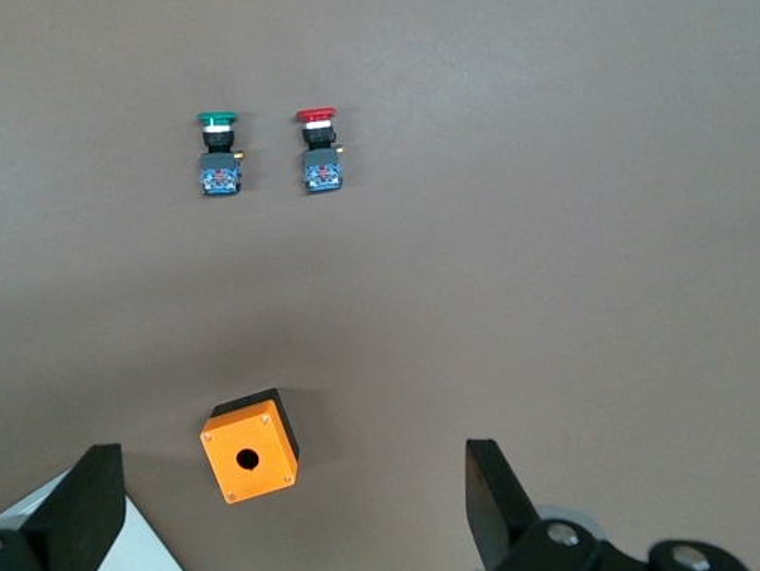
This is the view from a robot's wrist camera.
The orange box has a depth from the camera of 557 mm.
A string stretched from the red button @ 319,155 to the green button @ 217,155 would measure 97 mm.
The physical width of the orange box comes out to 84 mm.
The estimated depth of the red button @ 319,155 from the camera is 550 mm.
